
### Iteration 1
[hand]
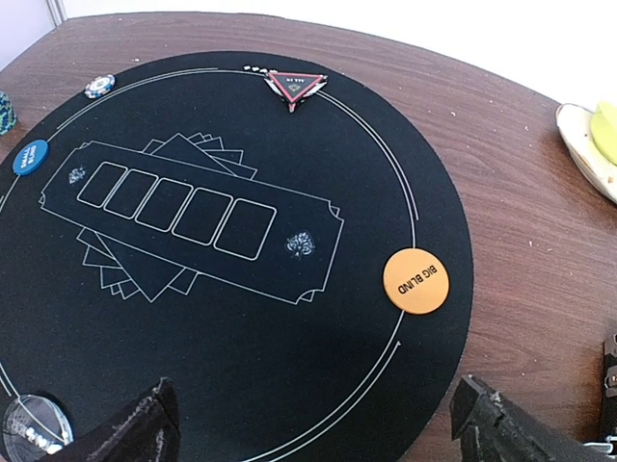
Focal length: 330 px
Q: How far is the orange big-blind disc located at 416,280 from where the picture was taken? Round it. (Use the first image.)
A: 22 centimeters
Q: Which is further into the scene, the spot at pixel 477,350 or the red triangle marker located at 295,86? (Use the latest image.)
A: the red triangle marker located at 295,86

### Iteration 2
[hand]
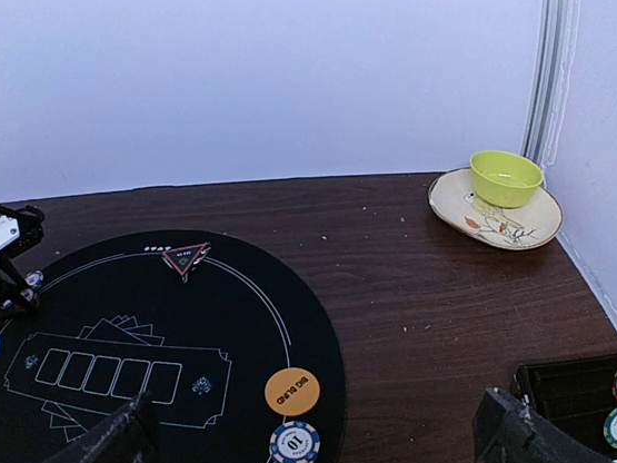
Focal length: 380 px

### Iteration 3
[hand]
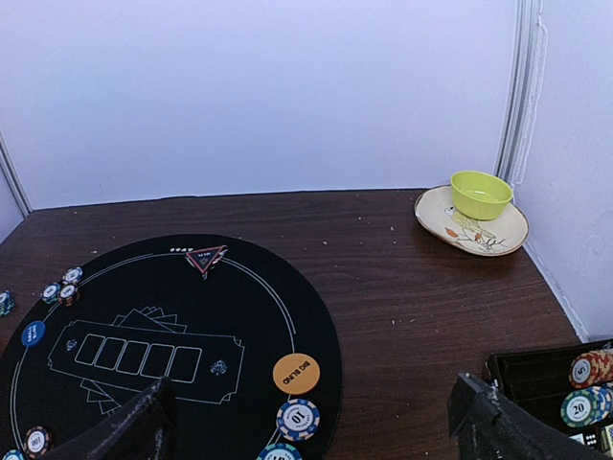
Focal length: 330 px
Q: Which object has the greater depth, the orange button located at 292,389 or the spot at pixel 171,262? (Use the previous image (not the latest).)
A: the spot at pixel 171,262
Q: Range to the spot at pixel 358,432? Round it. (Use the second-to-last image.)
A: 28 centimeters
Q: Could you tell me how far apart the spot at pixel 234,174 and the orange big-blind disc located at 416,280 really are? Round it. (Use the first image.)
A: 16 centimeters
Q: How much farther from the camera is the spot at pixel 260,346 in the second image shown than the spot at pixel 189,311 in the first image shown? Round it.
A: 16 centimeters
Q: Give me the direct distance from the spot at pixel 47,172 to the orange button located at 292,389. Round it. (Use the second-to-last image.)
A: 64 centimeters
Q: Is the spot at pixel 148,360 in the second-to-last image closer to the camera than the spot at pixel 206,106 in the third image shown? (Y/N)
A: Y
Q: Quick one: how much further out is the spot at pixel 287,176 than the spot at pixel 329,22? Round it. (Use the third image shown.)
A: 16 centimeters
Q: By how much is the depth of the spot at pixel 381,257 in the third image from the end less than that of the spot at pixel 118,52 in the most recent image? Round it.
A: 24 centimeters
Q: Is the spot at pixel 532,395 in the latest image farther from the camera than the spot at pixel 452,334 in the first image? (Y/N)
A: Y
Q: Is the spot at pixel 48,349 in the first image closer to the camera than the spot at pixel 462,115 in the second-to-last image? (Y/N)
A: Y
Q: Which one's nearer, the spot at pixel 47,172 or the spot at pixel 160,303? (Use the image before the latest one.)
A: the spot at pixel 160,303
